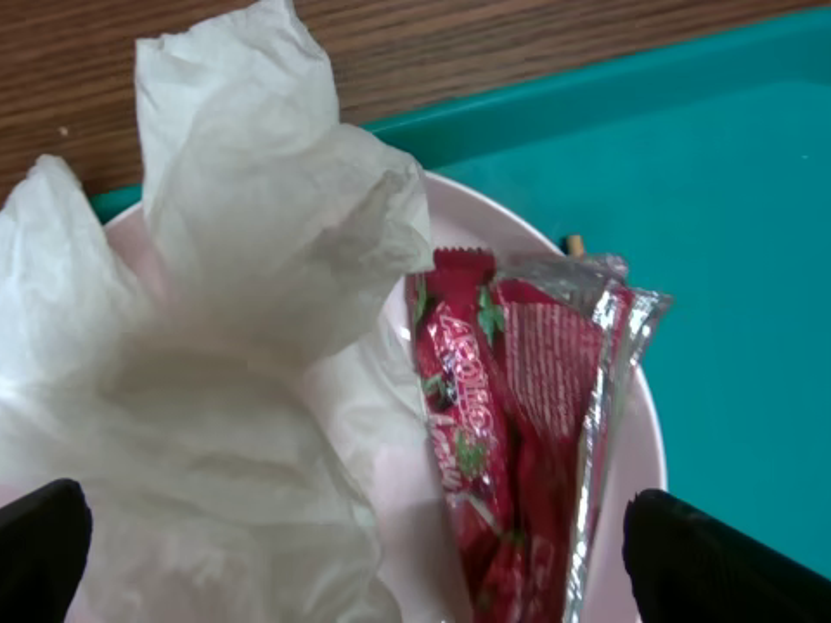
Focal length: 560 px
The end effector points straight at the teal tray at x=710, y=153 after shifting 11 centimetres to the right and 4 centimetres up.
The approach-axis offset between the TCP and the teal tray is 10 centimetres.
